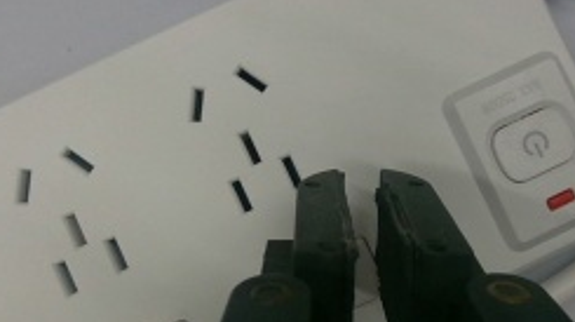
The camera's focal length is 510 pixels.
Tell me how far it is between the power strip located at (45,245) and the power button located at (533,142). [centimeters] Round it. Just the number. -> 11
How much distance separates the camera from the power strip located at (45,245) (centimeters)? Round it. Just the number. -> 12
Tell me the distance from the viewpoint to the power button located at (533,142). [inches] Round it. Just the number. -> 4
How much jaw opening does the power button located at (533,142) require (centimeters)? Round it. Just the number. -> 2
